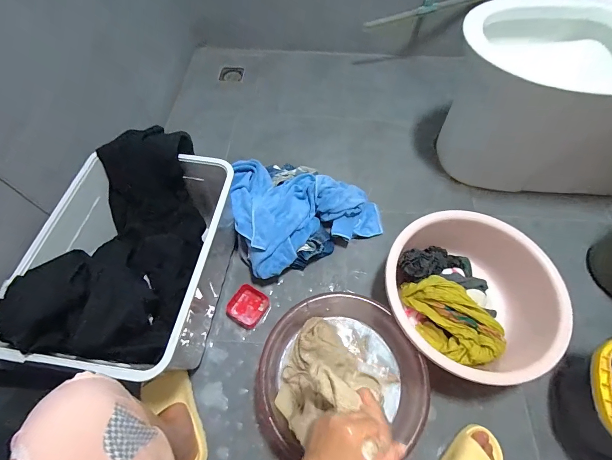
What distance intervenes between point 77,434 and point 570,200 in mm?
1249

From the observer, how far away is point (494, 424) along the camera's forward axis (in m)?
0.69

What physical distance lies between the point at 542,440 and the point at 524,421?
0.136ft

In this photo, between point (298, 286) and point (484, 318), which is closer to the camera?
point (484, 318)

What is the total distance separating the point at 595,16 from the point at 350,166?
0.67 meters

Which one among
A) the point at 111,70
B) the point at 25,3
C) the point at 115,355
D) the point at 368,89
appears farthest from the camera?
the point at 368,89

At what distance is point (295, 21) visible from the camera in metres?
1.26

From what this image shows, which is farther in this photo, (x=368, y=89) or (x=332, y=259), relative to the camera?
(x=368, y=89)

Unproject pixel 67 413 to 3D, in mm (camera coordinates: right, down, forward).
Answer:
(-225, 172, 291)

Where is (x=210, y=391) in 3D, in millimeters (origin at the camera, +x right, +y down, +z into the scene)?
(-220, 370, 710)

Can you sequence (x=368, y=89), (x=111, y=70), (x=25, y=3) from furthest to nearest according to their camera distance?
1. (x=368, y=89)
2. (x=111, y=70)
3. (x=25, y=3)

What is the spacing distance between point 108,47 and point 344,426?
1046 mm

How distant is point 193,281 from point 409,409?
494 millimetres

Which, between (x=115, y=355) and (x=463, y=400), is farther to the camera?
(x=463, y=400)

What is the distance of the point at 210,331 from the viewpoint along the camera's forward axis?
777 millimetres

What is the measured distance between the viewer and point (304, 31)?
1301 mm

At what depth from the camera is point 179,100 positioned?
1.09m

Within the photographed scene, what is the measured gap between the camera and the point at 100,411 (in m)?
0.30

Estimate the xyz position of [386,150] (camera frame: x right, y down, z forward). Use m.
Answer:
(0.291, -0.289, 1.122)

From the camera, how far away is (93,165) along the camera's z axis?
667 mm

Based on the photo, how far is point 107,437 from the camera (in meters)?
0.29

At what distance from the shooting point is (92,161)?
0.67 metres

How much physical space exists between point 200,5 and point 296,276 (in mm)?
956
